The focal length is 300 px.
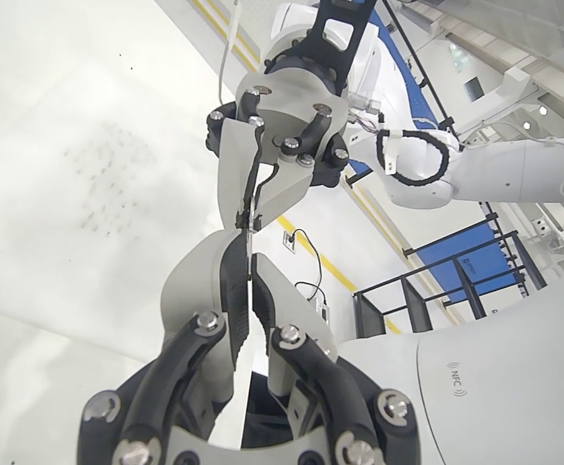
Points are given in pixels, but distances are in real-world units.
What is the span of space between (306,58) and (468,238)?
13.087 ft

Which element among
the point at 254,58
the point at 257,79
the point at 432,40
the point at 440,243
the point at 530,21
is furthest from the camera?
the point at 432,40

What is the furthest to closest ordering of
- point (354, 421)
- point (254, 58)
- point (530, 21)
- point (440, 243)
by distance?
point (530, 21) > point (440, 243) > point (254, 58) > point (354, 421)

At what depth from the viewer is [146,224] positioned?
29.3 centimetres

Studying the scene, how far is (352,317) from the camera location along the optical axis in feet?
7.328

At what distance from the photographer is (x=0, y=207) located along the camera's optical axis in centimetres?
19.2

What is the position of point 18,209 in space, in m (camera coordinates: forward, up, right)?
(0.202, 0.019, -0.196)

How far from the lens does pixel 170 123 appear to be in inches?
15.74

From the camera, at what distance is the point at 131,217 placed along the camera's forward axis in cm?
28.2

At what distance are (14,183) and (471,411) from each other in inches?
18.46

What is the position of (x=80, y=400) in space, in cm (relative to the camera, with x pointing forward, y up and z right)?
(18.2, -11.6, -13.9)

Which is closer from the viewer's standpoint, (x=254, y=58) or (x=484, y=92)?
(x=254, y=58)

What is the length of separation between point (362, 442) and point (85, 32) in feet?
1.557

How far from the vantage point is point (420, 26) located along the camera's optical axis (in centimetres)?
586.4

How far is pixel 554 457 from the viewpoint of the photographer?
253mm

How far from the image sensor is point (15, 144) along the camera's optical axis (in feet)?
0.724

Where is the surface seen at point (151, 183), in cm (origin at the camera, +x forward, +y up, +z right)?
(32.4, 5.5, -14.5)

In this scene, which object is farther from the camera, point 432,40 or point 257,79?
point 432,40

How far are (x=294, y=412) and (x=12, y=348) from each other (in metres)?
0.194

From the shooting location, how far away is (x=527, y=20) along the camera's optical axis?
4991mm

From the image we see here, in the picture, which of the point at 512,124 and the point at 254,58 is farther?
the point at 512,124

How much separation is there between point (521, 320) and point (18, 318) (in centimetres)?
46.4

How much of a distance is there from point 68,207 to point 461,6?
781.5 centimetres
